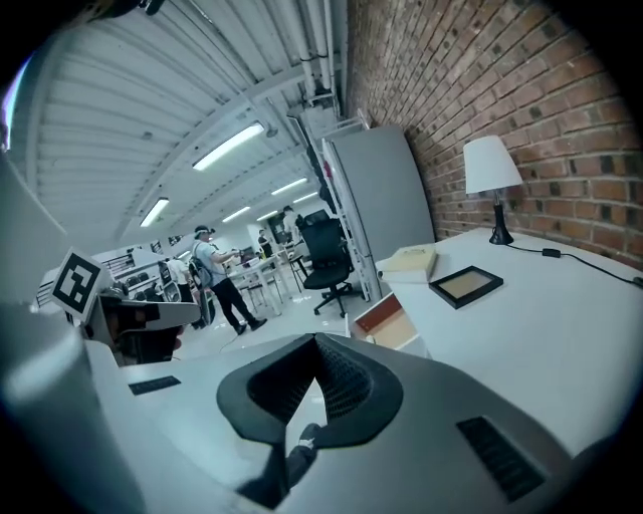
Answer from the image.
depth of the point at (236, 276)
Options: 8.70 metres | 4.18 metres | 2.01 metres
2.01 metres
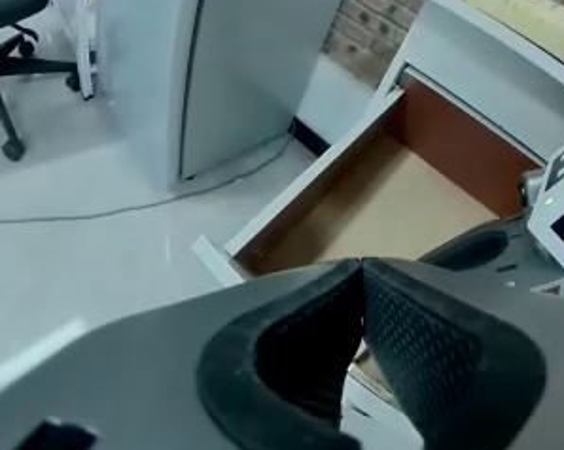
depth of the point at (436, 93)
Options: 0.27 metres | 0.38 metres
0.27 metres
